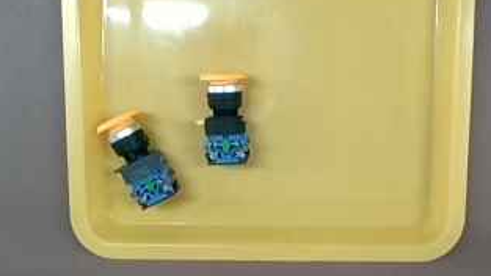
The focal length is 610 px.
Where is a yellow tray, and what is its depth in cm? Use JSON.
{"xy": [349, 30], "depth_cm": 52.0}
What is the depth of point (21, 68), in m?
0.52
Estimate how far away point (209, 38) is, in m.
0.52
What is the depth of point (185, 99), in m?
0.53
